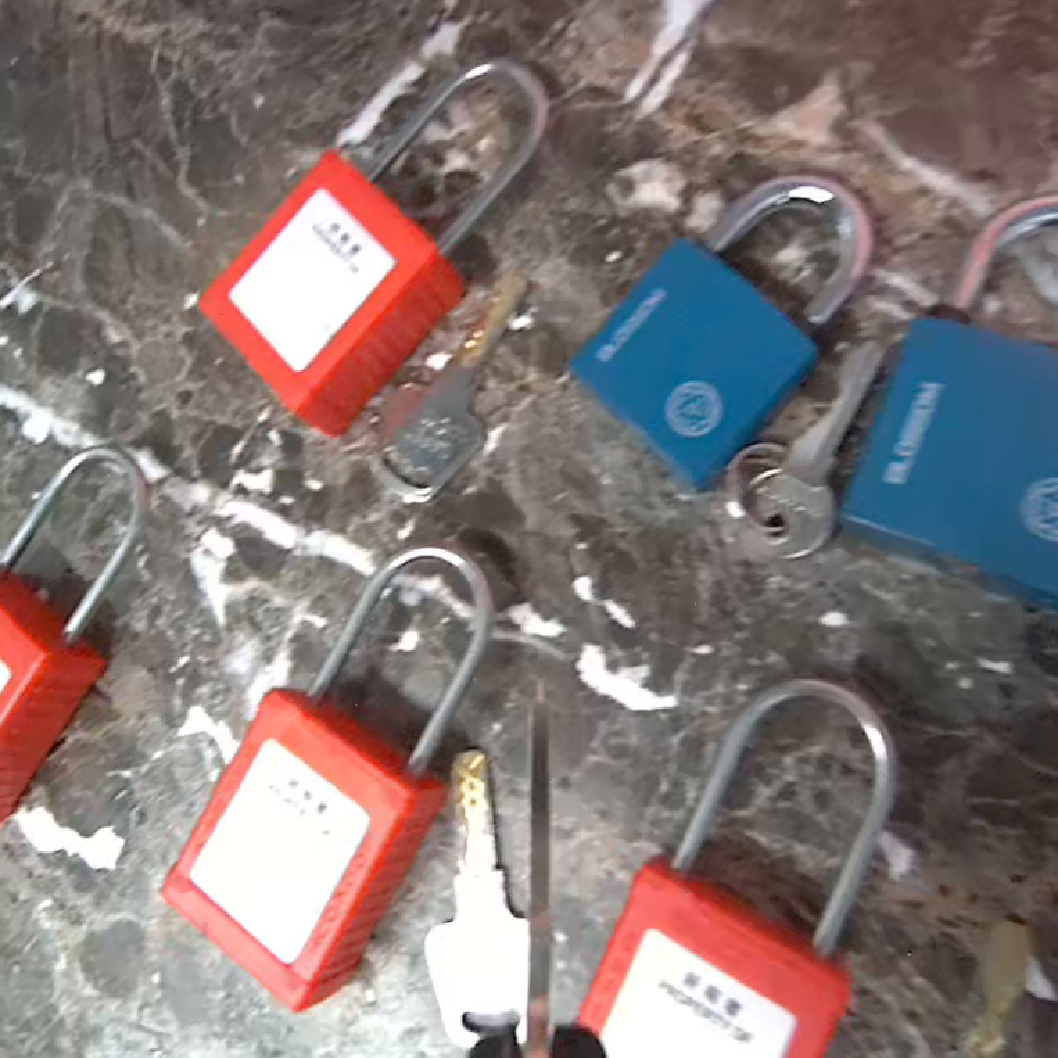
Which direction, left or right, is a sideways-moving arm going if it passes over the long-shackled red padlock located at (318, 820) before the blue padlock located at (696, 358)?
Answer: right
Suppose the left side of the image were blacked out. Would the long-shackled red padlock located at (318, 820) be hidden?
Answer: yes
